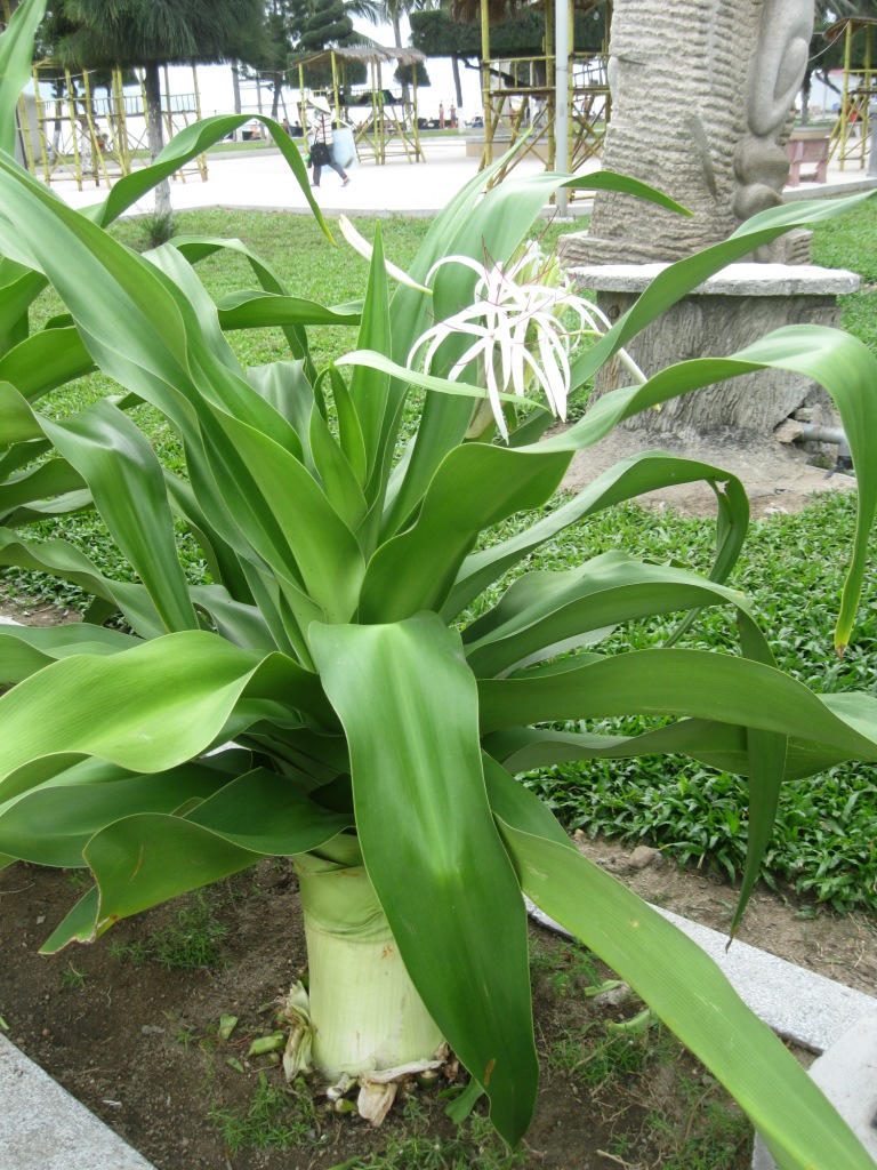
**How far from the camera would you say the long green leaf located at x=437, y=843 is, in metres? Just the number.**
1.72

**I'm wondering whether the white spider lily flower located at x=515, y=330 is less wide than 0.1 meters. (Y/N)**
N

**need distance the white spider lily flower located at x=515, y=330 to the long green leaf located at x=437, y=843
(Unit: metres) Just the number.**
0.56

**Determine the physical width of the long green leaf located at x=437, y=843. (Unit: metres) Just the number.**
0.13

